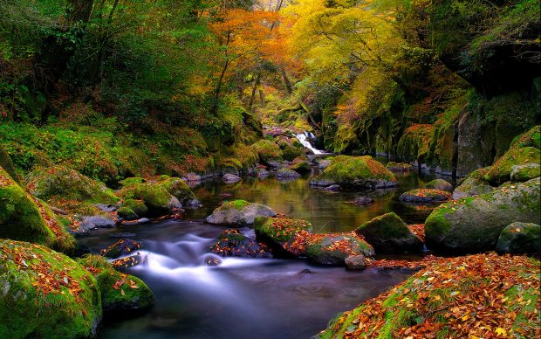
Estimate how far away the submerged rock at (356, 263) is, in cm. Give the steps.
Edges: (344, 262), (366, 262)
Real size ≈ 34.8 cm
Apparent size = 366 - 344 = 22 px
Focal length ≈ 400 px
Depth = focal length × real size / apparent size = 400 × 34.8 / 22 = 632.7 cm
